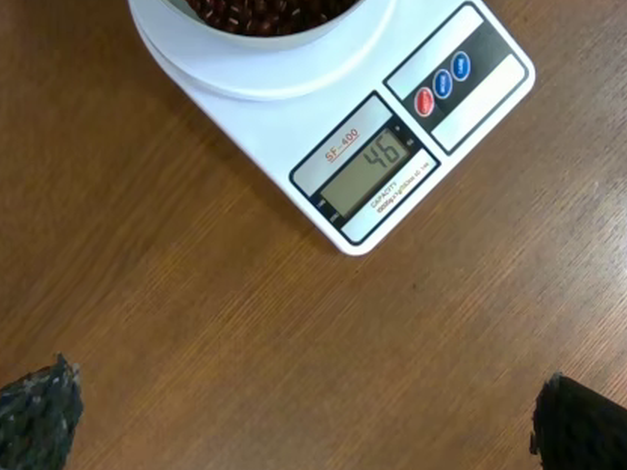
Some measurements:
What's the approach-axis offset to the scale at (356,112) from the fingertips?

19.9cm.

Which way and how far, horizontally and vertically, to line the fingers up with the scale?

Right: 2.2cm and up: 1.0cm.

